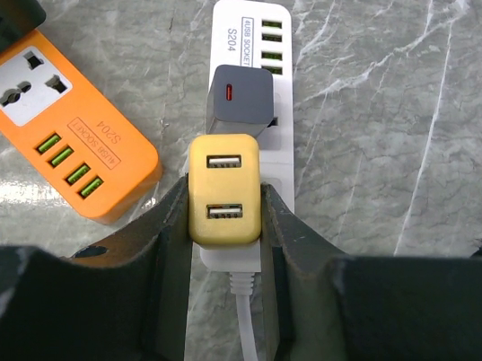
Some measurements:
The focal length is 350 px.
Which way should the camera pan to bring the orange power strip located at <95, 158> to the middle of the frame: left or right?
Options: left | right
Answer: left
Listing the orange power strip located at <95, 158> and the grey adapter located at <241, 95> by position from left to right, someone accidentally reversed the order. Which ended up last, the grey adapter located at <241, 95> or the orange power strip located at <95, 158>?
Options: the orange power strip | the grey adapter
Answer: the orange power strip
